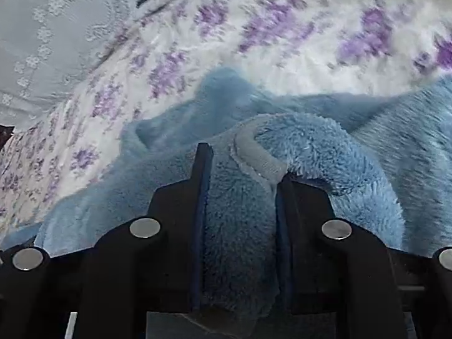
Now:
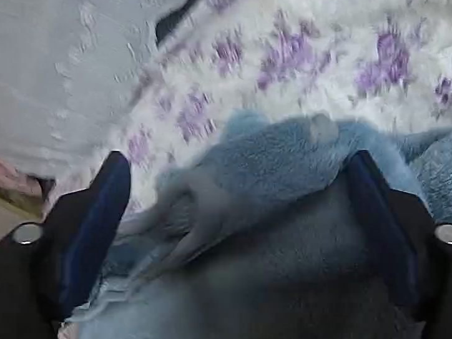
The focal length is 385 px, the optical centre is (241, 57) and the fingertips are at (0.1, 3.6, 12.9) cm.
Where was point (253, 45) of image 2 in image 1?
[238, 10]
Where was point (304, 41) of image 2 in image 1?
[289, 11]
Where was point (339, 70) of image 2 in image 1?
[322, 39]
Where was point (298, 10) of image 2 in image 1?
out of view
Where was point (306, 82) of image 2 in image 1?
[288, 47]
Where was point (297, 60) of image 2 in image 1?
[280, 28]
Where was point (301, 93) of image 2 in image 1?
[281, 57]
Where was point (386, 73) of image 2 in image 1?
[367, 46]
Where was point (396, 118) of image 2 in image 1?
[373, 85]
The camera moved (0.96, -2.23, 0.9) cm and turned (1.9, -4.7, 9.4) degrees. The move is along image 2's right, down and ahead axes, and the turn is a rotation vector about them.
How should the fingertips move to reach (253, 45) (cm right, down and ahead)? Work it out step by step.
Same point in image 1: (238, 10)
Lens distortion: small
Corrected for the turn = (238, 10) rotated by (-1.9, 4.7, -9.4) degrees = (263, 21)
Disparity in y = 21 - 45 = -24 px
Pixels from centre = 21 - 57 = -36 px
Depth = (focal length * move down - pixels from centre * move ahead) / disparity = (385 * (-2.23) - (-36) * 0.9) / (-24) = (-858.55 - (-32.4)) / (-24) = -826.15 / (-24) = 34.4 cm
Right of the camera = (x - centre x) * depth / focal length = (253 - 241) * 34.4 / 385 = 1.1 cm
Down from the camera = (y - centre y) * depth / focal length = (45 - 57) * 34.4 / 385 = -1.1 cm
Offset = (right, down, depth) - fingertips = (1.1, -1.1, 34.4) - (0.1, 3.6, 12.9) = (1.0, -4.7, 21.5) cm
Would closing now pinch that exact spot? no
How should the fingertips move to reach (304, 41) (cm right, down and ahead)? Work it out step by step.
Same point in image 1: (289, 11)
Lens distortion: small
Corrected for the turn = (289, 11) rotated by (-1.9, 4.7, -9.4) degrees = (314, 13)
Disparity in y = 13 - 41 = -28 px
Pixels from centre = 13 - 57 = -44 px
Depth = (focal length * move down - pixels from centre * move ahead) / disparity = (385 * (-2.23) - (-44) * 0.9) / (-28) = (-858.55 - (-39.6)) / (-28) = -818.95 / (-28) = 29.2 cm
Right of the camera = (x - centre x) * depth / focal length = (304 - 241) * 29.2 / 385 = 4.8 cm
Down from the camera = (y - centre y) * depth / focal length = (41 - 57) * 29.2 / 385 = -1.2 cm
Offset = (right, down, depth) - fingertips = (4.8, -1.2, 29.2) - (0.1, 3.6, 12.9) = (4.7, -4.8, 16.3) cm
Would closing now pinch that exact spot? no
